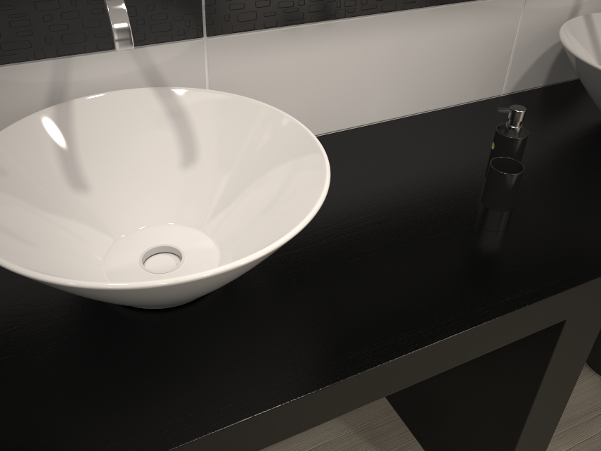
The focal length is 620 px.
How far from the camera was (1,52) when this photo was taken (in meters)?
1.07

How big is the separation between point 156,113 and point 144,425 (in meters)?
0.59

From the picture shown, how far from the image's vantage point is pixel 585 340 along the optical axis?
1254mm

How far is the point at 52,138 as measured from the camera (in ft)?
3.57

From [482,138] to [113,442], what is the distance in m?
1.10

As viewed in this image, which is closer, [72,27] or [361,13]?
[72,27]

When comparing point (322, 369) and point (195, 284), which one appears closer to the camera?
point (195, 284)

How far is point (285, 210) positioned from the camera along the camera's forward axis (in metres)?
1.00

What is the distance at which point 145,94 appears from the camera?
3.85 feet

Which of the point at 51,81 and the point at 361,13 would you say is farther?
the point at 361,13

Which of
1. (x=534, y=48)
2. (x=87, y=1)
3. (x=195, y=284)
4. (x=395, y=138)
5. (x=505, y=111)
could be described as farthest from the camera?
(x=534, y=48)

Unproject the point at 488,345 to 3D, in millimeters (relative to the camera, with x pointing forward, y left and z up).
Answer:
(1068, -320, -204)

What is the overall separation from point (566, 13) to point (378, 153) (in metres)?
0.71

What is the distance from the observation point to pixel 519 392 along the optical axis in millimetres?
1344

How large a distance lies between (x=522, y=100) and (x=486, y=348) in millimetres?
884

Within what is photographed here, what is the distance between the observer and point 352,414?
1.88m

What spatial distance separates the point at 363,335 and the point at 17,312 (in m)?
0.55

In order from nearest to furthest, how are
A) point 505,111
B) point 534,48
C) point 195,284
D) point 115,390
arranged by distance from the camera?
point 195,284 < point 115,390 < point 505,111 < point 534,48

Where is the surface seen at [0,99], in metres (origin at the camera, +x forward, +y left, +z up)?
(1.11, 0.54, 0.23)

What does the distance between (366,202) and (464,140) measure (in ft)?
1.25

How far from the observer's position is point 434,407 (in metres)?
1.68

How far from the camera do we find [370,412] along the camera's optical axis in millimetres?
1887

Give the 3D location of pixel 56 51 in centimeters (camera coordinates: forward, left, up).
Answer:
(111, 44, 31)
